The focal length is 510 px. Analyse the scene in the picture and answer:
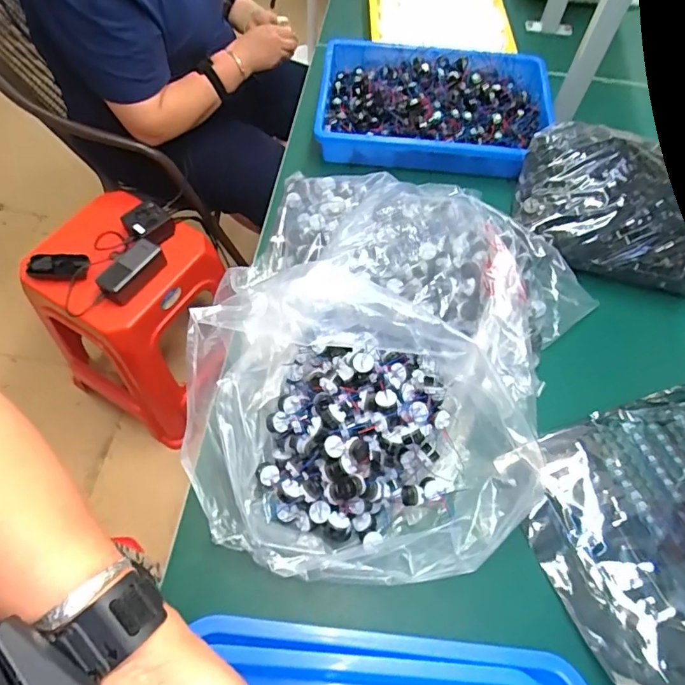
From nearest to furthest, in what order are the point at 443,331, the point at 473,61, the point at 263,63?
1. the point at 443,331
2. the point at 473,61
3. the point at 263,63

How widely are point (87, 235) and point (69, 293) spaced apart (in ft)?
0.426

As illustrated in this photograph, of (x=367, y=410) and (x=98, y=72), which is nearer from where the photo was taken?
(x=367, y=410)

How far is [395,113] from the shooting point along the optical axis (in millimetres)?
816

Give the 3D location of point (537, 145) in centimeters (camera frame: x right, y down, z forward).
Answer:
(28.4, -28.7, 73.6)

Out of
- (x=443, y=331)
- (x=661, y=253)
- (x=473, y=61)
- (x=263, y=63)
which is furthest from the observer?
(x=263, y=63)

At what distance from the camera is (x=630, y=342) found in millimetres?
738

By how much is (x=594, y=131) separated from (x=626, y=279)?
0.704ft

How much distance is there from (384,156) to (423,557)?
0.581 meters

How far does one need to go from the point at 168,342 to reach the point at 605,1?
123.1 centimetres

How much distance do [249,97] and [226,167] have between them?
0.708 ft

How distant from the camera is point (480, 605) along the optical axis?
1.737 ft

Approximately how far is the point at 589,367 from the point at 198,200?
0.924 meters

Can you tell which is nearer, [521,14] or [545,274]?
[545,274]

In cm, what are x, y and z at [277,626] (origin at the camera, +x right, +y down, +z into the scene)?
(-6.0, 26.1, 46.5)

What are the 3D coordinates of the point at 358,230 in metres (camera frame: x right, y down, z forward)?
(0.017, -0.120, 0.545)

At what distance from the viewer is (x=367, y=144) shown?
0.773 meters

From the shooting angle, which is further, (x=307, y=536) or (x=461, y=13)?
(x=461, y=13)

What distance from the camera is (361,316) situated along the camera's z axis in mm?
482

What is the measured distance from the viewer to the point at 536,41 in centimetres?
107.9

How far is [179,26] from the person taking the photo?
1058 mm

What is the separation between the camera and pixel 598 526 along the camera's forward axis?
52.9 cm

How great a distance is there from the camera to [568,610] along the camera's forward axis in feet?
1.661
